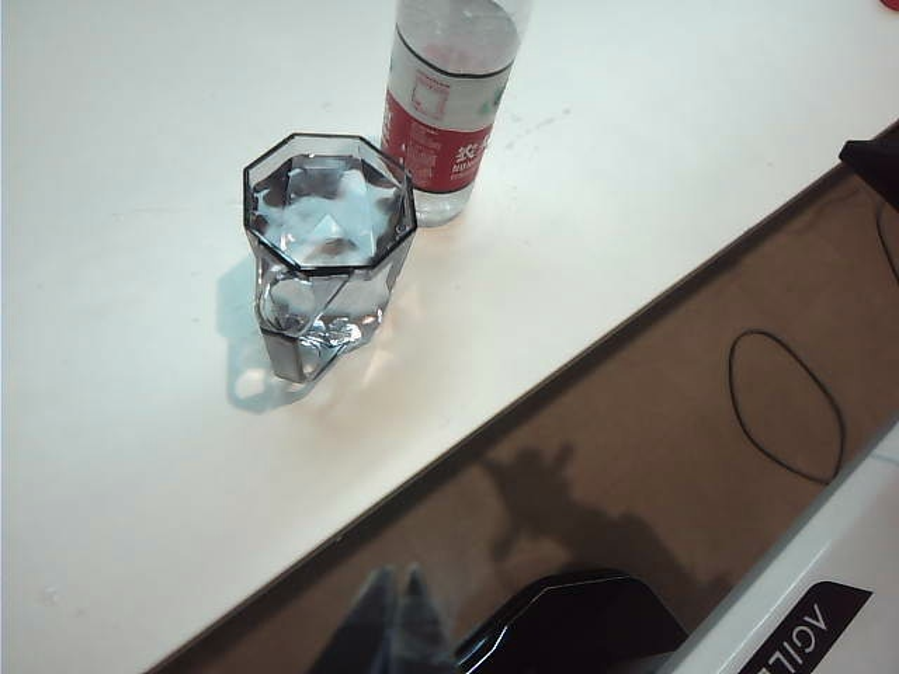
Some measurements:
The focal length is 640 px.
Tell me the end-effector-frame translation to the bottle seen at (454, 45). right: 0.3 centimeters, up: 5.4 centimeters, forward: 26.9 centimeters
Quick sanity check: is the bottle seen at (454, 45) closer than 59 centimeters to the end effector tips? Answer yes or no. yes
